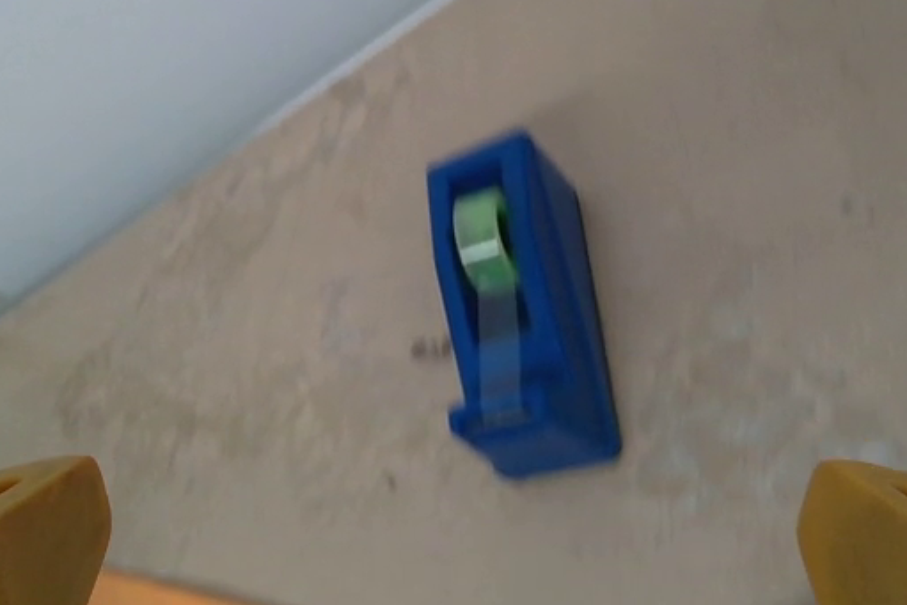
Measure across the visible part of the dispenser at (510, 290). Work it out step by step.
Physical span: about 15.8 cm
Edges: (485, 145), (543, 473)
Span in the image = sqrt((543 - 485)^2 + (473 - 145)^2) = 333 px
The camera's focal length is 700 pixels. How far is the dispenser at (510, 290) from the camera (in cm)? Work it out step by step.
Depth = focal length * physical span / span in the image = 700 * 15.8 / 333 = 33.2 cm
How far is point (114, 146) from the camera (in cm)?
63.1
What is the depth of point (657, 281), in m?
0.344
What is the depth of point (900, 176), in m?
0.306
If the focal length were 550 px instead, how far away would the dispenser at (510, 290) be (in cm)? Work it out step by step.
Depth = focal length * physical span / span in the image = 550 * 15.8 / 333 = 26.1 cm
